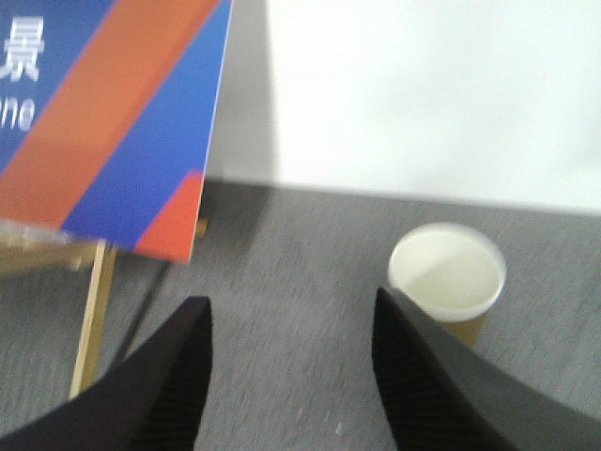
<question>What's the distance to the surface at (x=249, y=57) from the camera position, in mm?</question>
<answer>It's roughly 565 mm from the lens.</answer>
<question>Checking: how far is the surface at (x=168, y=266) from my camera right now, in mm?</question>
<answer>602 mm, roughly.</answer>
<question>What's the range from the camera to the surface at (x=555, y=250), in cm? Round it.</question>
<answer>Maybe 52 cm.</answer>
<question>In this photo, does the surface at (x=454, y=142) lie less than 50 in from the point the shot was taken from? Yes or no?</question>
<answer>Yes</answer>
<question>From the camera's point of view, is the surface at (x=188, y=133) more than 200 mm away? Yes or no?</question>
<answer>Yes</answer>
